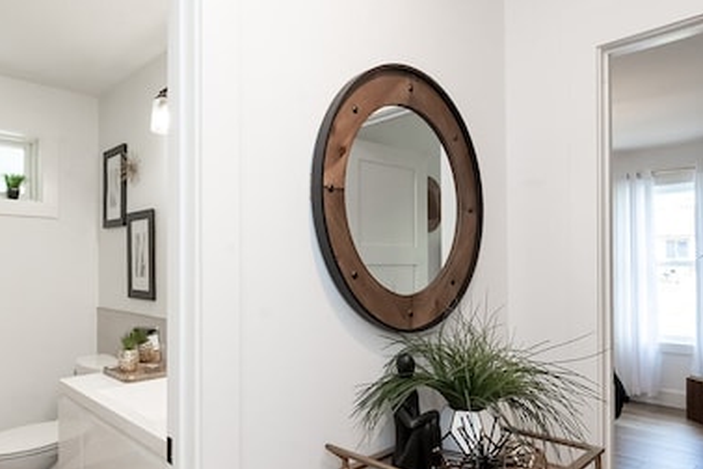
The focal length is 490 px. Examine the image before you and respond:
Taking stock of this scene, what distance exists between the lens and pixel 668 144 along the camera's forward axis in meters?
4.69

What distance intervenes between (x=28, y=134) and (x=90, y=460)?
2081 mm

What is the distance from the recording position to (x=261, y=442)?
1029 mm

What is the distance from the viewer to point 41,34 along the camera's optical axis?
7.54ft

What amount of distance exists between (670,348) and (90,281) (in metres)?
4.97

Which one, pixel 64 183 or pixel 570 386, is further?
pixel 64 183

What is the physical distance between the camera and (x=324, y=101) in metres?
1.23

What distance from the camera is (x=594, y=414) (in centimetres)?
167

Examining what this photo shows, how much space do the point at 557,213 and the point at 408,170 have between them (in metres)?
0.64

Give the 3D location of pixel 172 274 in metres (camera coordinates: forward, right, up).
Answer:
(0.95, -0.37, -0.08)

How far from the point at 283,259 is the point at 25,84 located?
2.69 m

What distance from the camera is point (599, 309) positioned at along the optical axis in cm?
168

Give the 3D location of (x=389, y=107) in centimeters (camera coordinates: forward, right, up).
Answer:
(138, 10, 35)

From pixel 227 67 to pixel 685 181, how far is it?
489cm

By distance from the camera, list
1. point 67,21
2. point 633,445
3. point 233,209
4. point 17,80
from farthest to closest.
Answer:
1. point 633,445
2. point 17,80
3. point 67,21
4. point 233,209

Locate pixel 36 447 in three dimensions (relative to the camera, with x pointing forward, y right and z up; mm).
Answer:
(2052, -1441, -971)

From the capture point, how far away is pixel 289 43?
115 cm

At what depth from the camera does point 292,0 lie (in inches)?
45.9

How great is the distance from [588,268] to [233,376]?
127 centimetres

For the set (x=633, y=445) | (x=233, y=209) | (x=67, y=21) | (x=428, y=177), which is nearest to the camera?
(x=233, y=209)

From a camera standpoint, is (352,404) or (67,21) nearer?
(352,404)

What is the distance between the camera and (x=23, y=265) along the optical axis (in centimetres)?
275

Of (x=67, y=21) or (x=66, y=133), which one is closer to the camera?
(x=67, y=21)
